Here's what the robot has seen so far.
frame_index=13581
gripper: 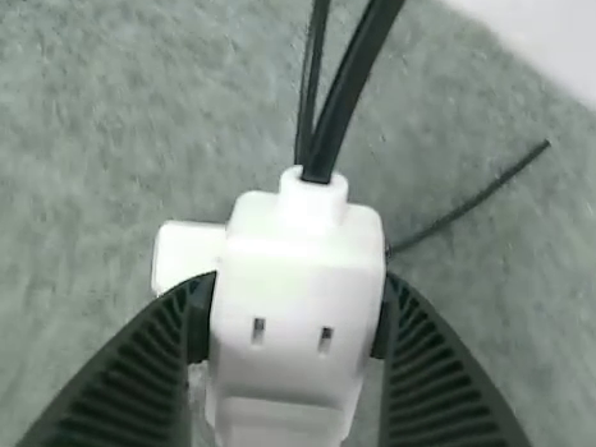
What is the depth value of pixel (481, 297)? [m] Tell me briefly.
The camera sees pixel (481, 297) at a depth of 0.239 metres.
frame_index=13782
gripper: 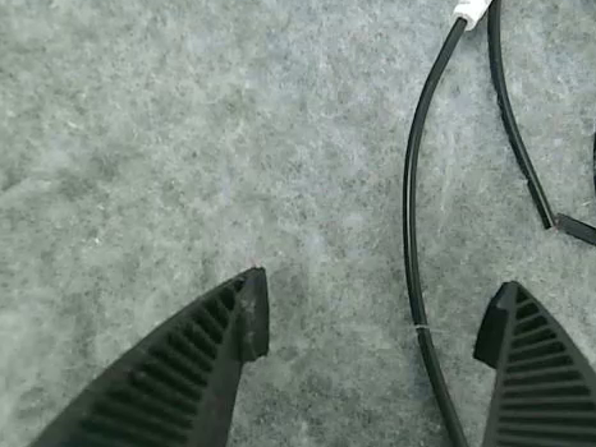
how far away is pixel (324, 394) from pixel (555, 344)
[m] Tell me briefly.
Pixel (555, 344) and pixel (324, 394) sit about 0.061 metres from each other.
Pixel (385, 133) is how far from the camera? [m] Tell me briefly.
The distance from the camera to pixel (385, 133) is 0.160 metres.
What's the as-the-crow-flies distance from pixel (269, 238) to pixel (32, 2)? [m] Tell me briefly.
The Euclidean distance from pixel (269, 238) to pixel (32, 2) measures 0.082 metres.
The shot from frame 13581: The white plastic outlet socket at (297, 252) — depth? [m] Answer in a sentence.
The z-distance from the camera to the white plastic outlet socket at (297, 252) is 0.112 metres.
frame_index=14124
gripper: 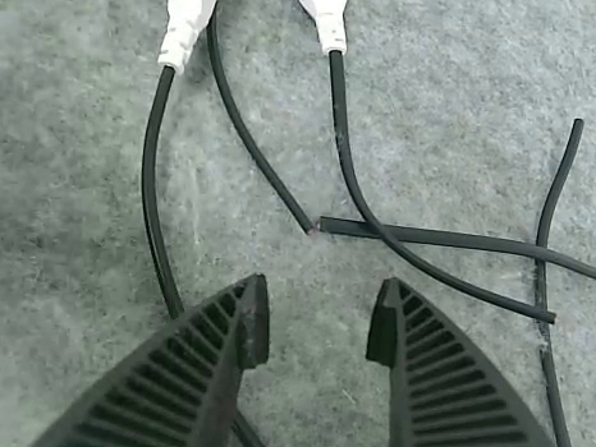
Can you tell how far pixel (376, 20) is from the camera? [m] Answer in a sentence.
Seen from the camera, pixel (376, 20) lies at a depth of 0.224 metres.
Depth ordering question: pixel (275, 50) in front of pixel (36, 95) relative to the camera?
nope
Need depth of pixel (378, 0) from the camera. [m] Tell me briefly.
Pixel (378, 0) lies at roughly 0.228 metres from the camera.
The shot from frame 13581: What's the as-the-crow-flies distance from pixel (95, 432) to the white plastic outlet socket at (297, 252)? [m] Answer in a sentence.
The distance of pixel (95, 432) from the white plastic outlet socket at (297, 252) is about 0.046 metres.
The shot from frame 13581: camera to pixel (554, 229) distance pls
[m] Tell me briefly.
Pixel (554, 229) lies at roughly 0.256 metres from the camera.
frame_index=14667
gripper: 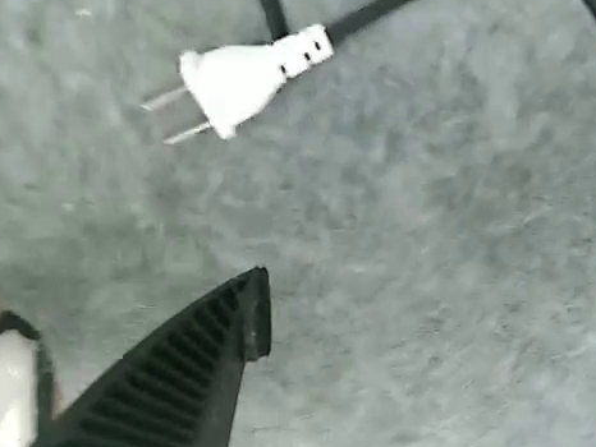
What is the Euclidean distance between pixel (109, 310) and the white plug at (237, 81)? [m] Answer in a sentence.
A string stretched from pixel (109, 310) to the white plug at (237, 81) would measure 0.097 metres.
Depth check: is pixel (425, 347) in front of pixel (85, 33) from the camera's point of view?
nope
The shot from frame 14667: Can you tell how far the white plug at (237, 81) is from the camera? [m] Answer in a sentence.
The white plug at (237, 81) has a depth from the camera of 0.155 metres.
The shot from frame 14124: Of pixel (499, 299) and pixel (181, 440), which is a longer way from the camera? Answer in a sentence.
Depth comparison of pixel (499, 299) and pixel (181, 440): the farther is pixel (499, 299).
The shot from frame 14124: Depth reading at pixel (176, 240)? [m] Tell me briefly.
Measured from the camera, pixel (176, 240) is 0.169 metres away.
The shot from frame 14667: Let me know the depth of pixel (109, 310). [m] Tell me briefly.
The photo places pixel (109, 310) at a depth of 0.204 metres.
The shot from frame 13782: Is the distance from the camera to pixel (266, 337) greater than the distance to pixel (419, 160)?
nope
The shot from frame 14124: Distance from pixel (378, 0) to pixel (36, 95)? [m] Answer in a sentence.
Taking depth into account, pixel (36, 95) and pixel (378, 0) are 0.134 metres apart.
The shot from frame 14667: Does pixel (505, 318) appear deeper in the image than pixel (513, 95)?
yep
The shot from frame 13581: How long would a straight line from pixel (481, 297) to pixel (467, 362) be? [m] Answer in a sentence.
Measured in 3D, the distance from pixel (481, 297) to pixel (467, 362) is 0.147 metres.
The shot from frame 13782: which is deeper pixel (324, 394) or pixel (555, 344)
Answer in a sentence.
Between pixel (555, 344) and pixel (324, 394), the one that lies farther from the camera is pixel (324, 394).
